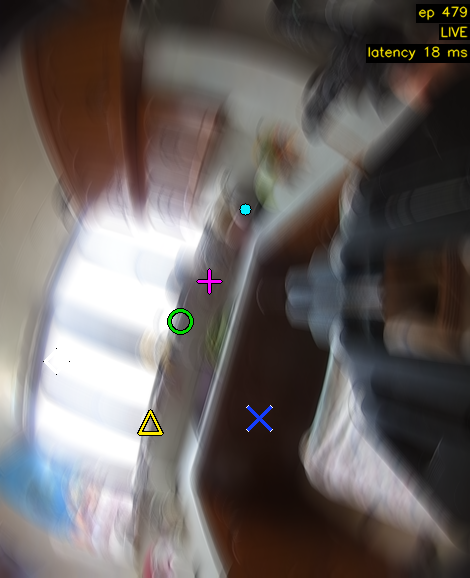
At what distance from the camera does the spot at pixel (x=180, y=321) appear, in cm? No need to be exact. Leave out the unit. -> 176
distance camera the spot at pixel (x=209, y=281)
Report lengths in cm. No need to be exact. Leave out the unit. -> 156
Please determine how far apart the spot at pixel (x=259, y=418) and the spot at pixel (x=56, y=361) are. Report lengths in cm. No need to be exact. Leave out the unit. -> 177
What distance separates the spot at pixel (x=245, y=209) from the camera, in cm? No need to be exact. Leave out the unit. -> 140
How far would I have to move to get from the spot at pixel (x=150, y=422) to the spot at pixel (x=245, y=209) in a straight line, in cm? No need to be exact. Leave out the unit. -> 175
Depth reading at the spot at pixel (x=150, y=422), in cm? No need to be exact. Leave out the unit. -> 149
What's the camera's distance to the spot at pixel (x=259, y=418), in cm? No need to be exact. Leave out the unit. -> 113
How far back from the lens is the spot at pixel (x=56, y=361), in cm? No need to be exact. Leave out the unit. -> 145
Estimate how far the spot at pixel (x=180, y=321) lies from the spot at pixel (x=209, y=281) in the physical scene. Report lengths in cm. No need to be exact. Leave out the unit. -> 44
